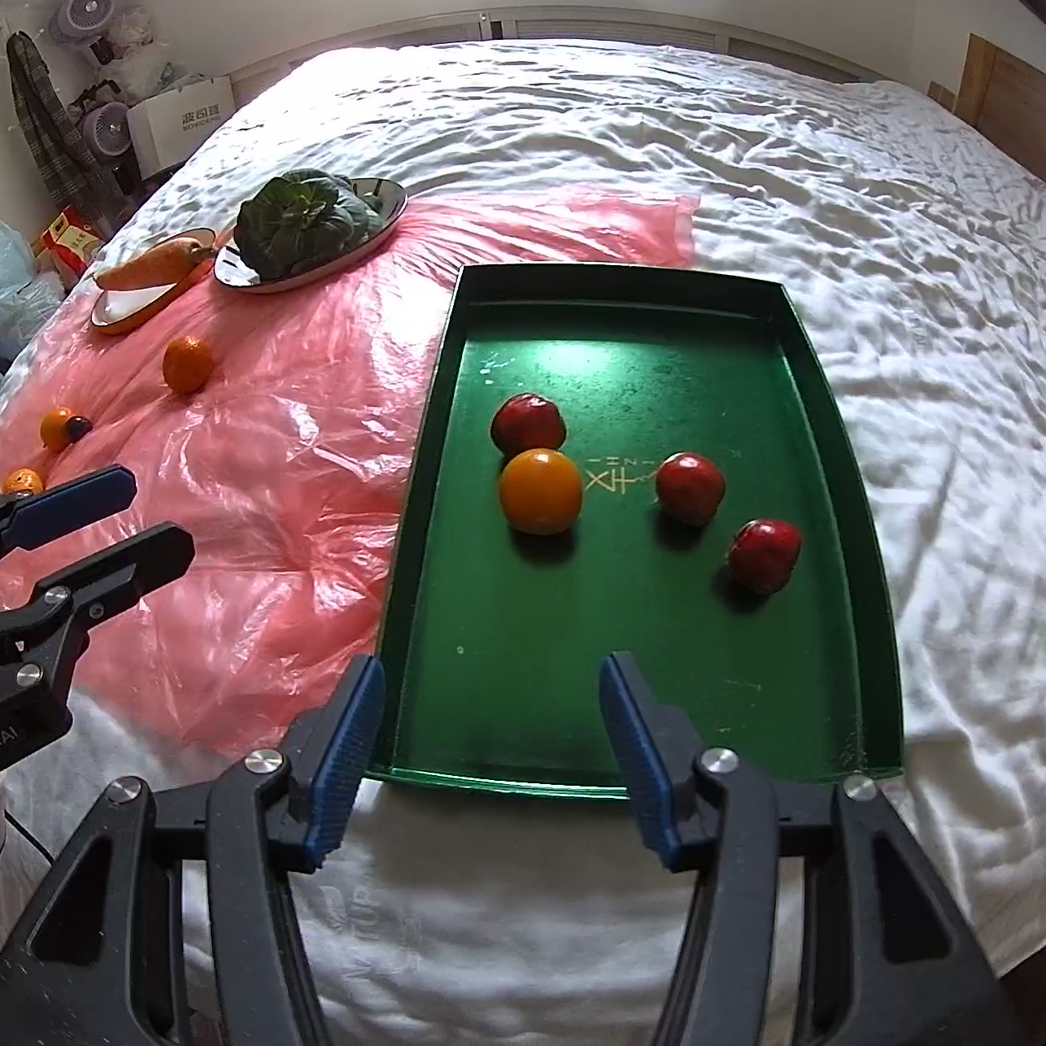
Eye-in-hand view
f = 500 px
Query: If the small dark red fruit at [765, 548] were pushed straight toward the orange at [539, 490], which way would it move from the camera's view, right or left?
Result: Left.
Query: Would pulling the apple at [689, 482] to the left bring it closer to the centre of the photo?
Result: Yes.
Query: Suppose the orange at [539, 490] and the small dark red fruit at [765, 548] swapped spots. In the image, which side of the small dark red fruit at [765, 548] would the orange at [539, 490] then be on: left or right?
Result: Right.
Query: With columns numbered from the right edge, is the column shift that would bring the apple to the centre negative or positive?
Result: Positive.
